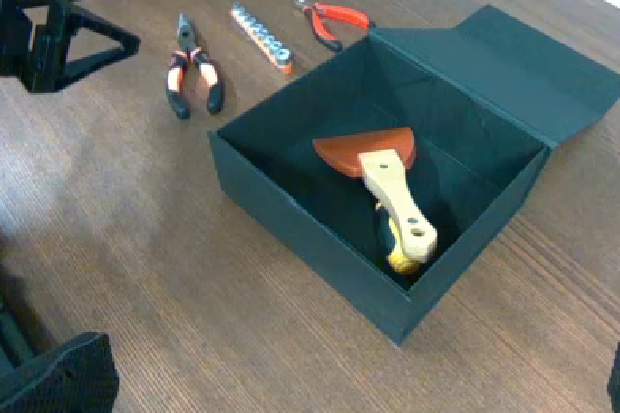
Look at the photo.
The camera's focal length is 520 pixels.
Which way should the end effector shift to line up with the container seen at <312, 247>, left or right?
Left.
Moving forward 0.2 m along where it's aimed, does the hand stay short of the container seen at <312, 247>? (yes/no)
Yes.
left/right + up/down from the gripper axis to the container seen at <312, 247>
0.039 m left / 0.136 m down.
